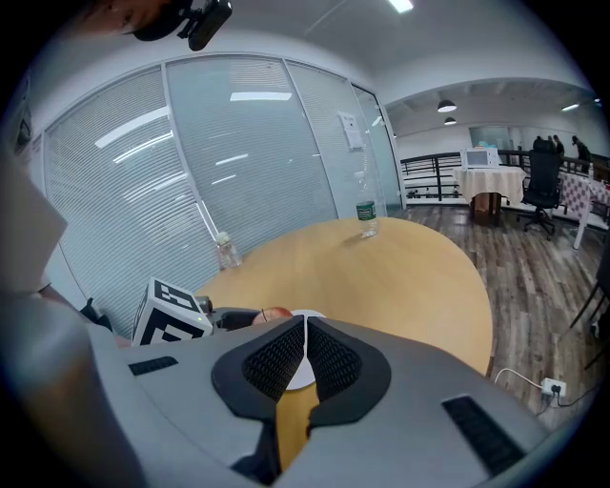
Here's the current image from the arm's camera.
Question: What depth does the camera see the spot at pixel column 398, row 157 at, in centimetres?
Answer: ~221.7 cm

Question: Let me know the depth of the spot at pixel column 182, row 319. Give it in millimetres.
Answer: ~103 mm

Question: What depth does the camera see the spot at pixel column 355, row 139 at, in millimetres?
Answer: ~1467 mm

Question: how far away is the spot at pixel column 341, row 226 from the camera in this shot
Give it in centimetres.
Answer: ~69.4 cm

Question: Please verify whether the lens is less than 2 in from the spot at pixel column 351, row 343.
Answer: no

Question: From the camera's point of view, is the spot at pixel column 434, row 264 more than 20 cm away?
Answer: yes

